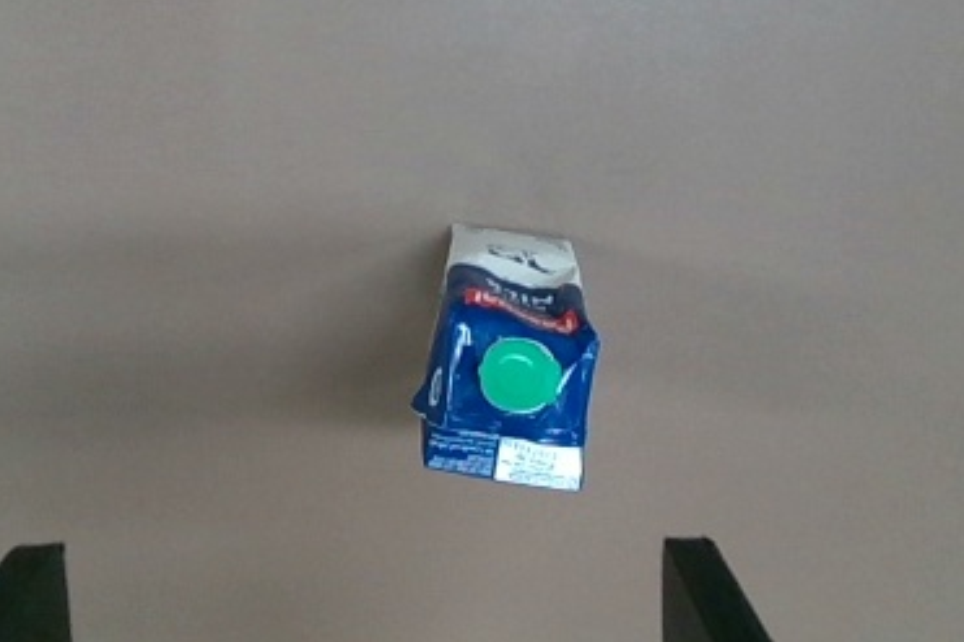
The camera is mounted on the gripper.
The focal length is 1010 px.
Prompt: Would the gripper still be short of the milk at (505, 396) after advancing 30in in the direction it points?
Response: Nope.

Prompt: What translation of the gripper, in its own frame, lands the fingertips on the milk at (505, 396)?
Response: Move the gripper 4.5cm to the right, 6.0cm down and 26.6cm forward.

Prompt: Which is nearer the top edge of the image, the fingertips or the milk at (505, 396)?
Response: The milk at (505, 396) is closer to the top edge than the fingertips.

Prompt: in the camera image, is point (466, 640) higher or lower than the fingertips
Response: In the camera image, point (466, 640) appears lower than the fingertips.

